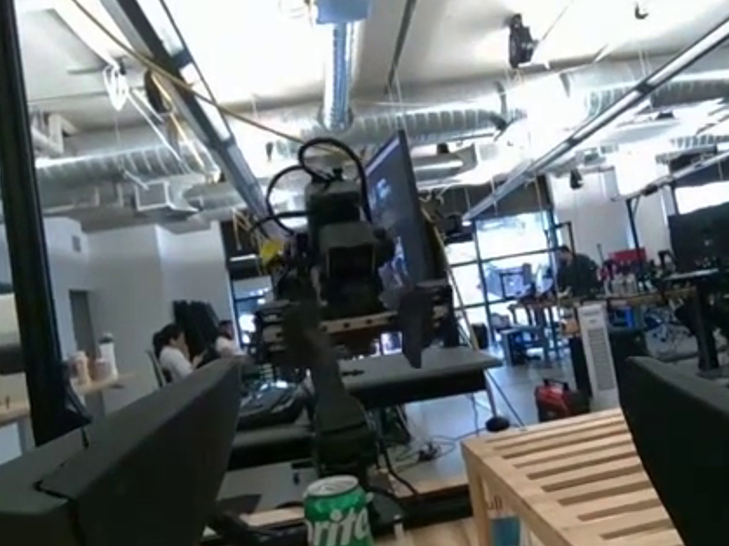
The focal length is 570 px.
Prompt: What's the camera's distance to the spot at (608, 18) in inches? No need to be exact. Spell it out.
Response: one hundred fifty-eight inches

Prompt: Tell me the distance from the camera to the spot at (418, 513). I need it in inches. No need to be exact. Spell it out.
Response: thirty inches

Prompt: What's the depth to the spot at (178, 479) in inches? No need to be exact. Spell it out.
Response: three inches

Prompt: What distance is the spot at (601, 331) from the camera at in inches? No need to be exact. Spell it out.
Response: one hundred forty-six inches

